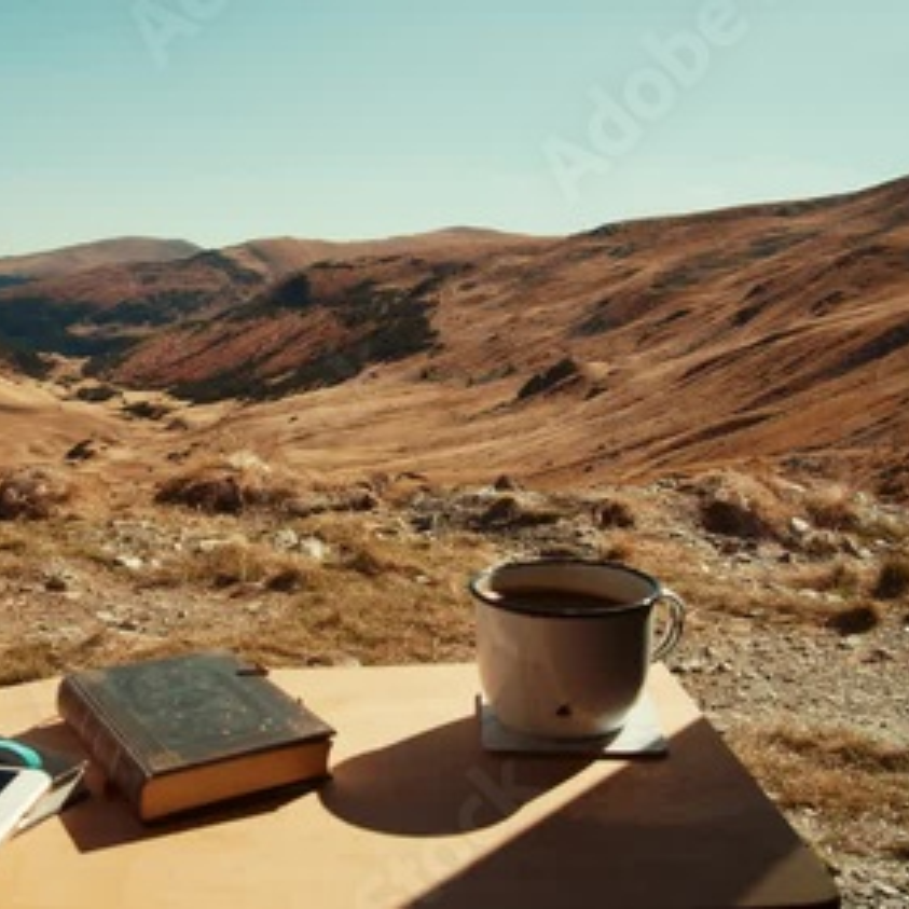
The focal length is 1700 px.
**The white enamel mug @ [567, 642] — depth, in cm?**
78.0

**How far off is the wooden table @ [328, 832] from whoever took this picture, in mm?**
731

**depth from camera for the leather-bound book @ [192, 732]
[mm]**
772

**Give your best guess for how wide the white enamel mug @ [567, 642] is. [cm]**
8.3

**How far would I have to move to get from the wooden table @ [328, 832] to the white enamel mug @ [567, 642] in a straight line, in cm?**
14.4

